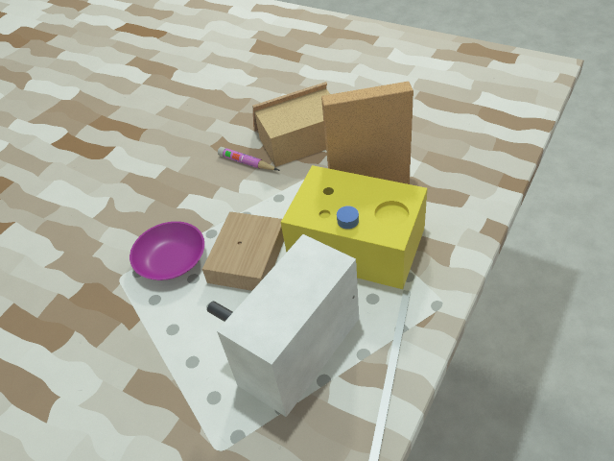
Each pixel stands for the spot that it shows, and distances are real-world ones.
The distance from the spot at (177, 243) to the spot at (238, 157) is 7.2 inches.
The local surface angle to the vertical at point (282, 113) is 90°.
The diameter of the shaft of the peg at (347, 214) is 1.1 inches.
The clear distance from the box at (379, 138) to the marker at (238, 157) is 3.4 inches.
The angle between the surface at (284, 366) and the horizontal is 90°.
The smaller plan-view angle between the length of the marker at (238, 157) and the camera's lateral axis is 30°.
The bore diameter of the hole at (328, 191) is 0.6 inches.
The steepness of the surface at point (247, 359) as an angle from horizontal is 90°.
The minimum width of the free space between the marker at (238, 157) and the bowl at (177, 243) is 6.1 inches.
